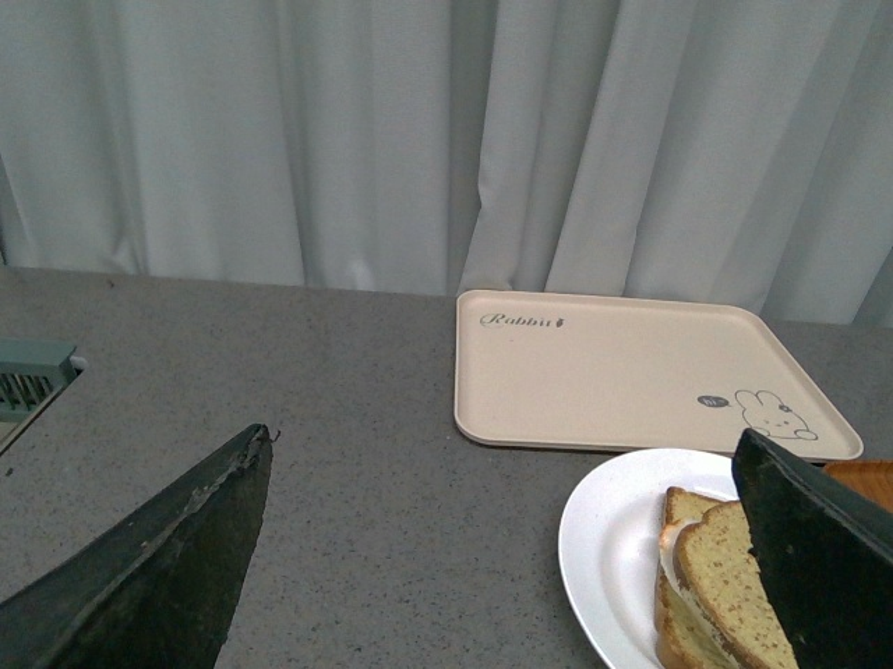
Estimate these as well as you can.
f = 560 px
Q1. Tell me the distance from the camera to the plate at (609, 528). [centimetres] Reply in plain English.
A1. About 40.2 cm from the camera.

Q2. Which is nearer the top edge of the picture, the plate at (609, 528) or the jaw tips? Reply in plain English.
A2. The jaw tips are closer to the top edge than the plate at (609, 528).

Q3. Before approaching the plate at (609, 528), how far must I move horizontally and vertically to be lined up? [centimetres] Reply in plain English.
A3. Translate 11.0 cm to the right and 24.9 cm down.

